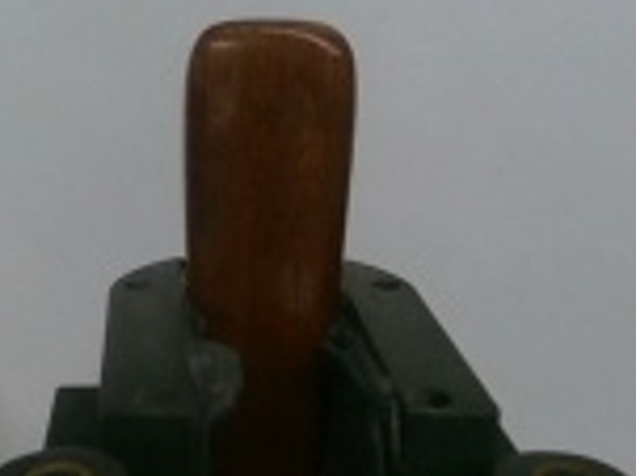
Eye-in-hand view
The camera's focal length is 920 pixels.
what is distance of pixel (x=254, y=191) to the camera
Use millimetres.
The depth is 76 mm.

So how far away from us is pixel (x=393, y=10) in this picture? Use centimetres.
Somewhere near 24.3 cm.

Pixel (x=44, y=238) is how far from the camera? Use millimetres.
Its depth is about 207 mm.

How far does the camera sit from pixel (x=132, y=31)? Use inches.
That's 9.1 in.

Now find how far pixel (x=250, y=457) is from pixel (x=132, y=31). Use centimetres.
~16.9 cm

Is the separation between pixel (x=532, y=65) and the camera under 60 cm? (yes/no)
yes

